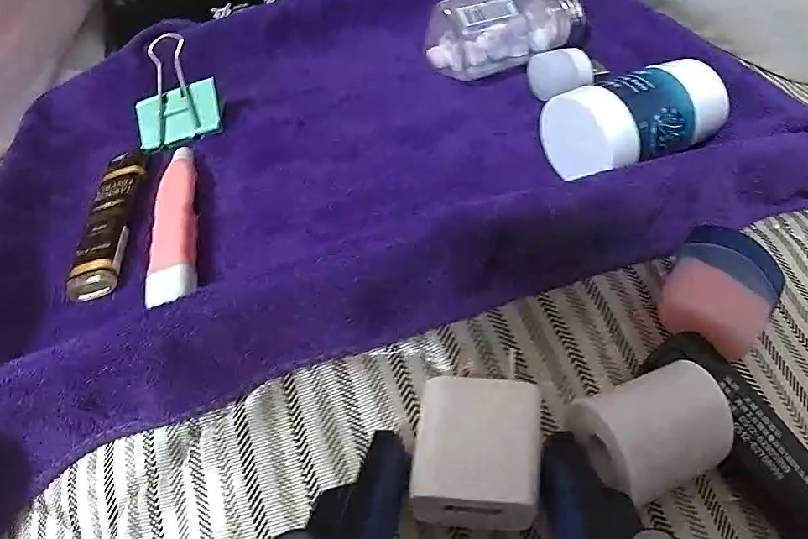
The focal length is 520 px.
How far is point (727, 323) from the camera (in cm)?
13.4
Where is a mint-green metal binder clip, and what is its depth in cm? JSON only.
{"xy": [179, 107], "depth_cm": 19.4}
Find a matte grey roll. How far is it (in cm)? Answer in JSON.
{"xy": [657, 426], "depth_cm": 10.3}
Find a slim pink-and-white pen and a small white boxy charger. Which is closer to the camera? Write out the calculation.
Slim pink-and-white pen: at (174, 228), depth ~ 15.3 cm
Small white boxy charger: at (476, 463), depth ~ 10.2 cm
Comparison: 10.2 < 15.3
Closer: small white boxy charger
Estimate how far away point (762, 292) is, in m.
0.14
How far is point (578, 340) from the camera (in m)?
0.15
